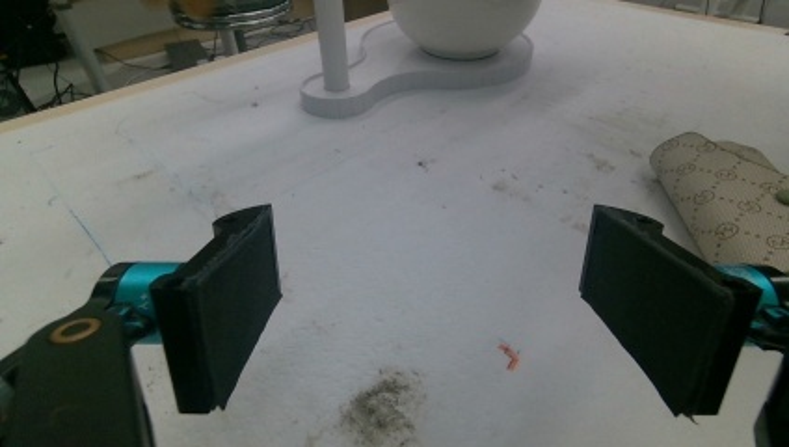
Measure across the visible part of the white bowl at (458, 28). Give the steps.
True size ≈ 10.1 cm
Edges: (402, 29), (521, 29)
Size in the image = 521 - 402 = 119 px
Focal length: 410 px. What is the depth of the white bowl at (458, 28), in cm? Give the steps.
Distance = focal length · true size / size in the image = 410 · 10.1 / 119 = 34.8 cm
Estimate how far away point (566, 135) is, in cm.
28.9
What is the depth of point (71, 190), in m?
0.242
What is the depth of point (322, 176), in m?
0.252
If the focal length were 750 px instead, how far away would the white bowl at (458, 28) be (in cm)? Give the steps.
Distance = focal length · true size / size in the image = 750 · 10.1 / 119 = 63.7 cm
